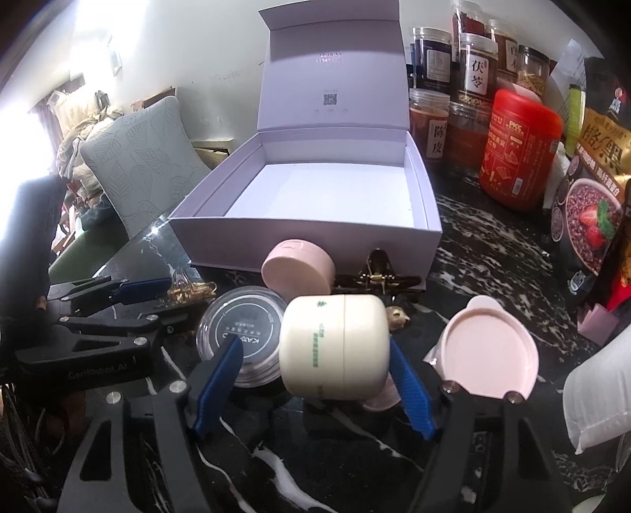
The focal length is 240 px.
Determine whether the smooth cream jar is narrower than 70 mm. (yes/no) Yes
